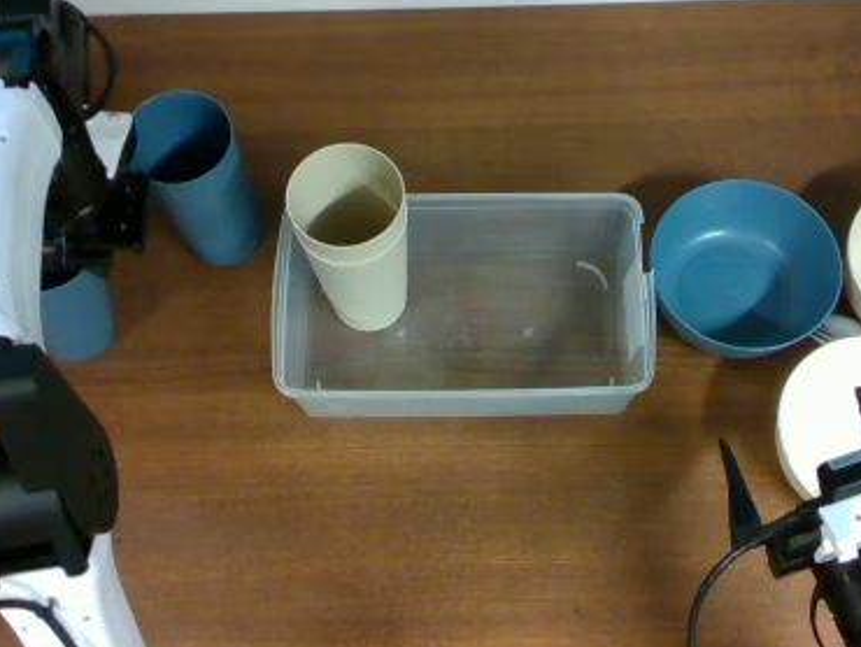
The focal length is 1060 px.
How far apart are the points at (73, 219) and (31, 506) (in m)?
0.266
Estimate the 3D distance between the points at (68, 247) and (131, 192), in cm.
6.2
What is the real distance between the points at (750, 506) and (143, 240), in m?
0.467
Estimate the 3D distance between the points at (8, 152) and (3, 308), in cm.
10.0
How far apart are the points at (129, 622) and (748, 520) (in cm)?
40.1
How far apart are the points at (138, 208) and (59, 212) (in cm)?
6.6
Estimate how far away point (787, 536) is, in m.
0.702
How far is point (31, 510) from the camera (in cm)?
53.2
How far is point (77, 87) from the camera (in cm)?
65.3
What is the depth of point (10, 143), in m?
0.569
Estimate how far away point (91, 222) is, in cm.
74.8
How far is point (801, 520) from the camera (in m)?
0.705
